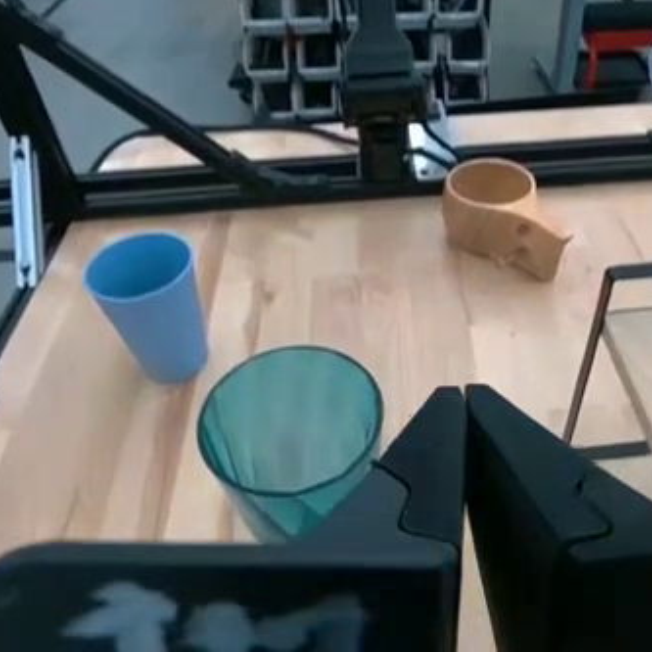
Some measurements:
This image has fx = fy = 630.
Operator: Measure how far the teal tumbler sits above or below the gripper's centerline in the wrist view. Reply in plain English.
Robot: In the wrist camera image, the vertical offset of the teal tumbler from the gripper's pointing line is 5.6 inches down.
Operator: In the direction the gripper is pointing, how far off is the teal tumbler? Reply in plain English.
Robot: Only counting the approach direction, the teal tumbler is forward of the fingertip plane by 8.5 inches.
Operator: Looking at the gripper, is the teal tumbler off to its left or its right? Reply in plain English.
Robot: With respect to the fingers, the teal tumbler is located on the left.
